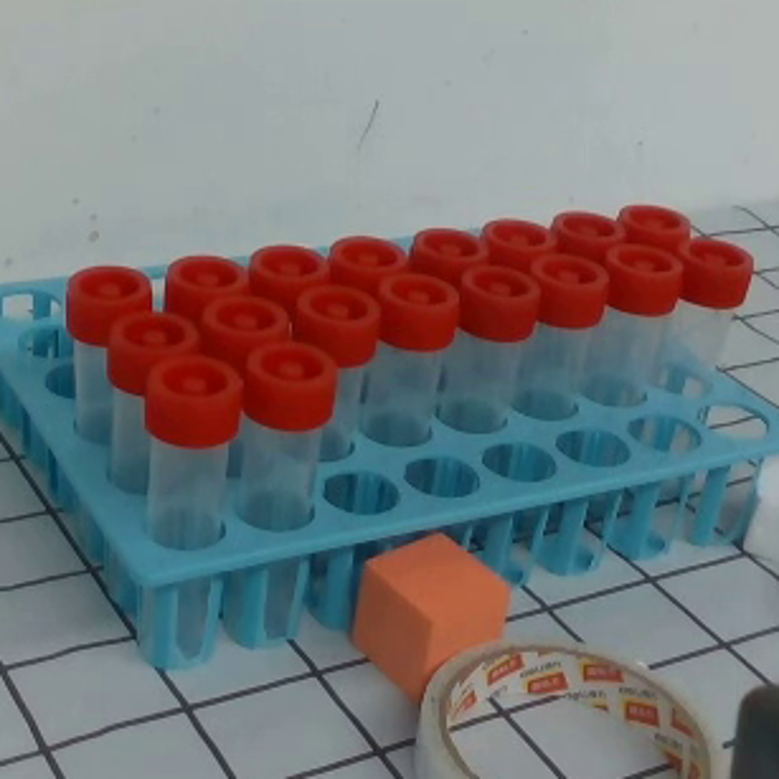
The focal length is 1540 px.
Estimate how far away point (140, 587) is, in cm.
46.9
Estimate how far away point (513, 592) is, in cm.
55.8
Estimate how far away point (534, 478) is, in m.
0.56
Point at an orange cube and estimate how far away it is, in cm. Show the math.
Location: (430, 602)
Edge pixels: (373, 659), (474, 558)
Span in the image = √((474 - 373)² + (659 - 558)²) = 143 px
Physical span ≈ 4.7 cm
Depth = focal length × physical span / span in the image = 1540 × 4.7 / 143 = 50.6 cm
